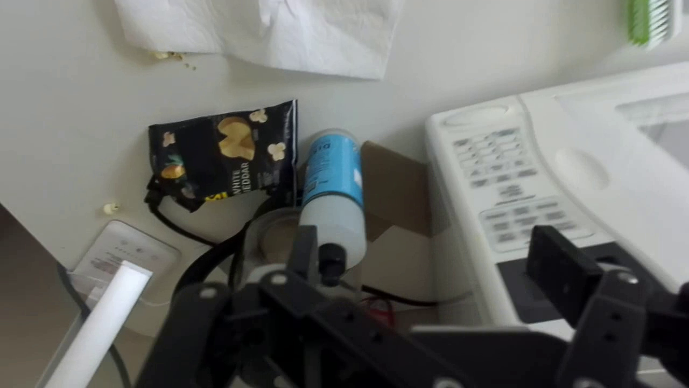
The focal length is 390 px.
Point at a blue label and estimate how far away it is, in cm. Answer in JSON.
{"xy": [334, 165], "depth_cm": 41.0}
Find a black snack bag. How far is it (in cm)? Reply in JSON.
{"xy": [223, 155], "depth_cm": 44.4}
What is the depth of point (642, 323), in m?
0.089
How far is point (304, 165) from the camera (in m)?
0.506
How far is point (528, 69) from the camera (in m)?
0.426
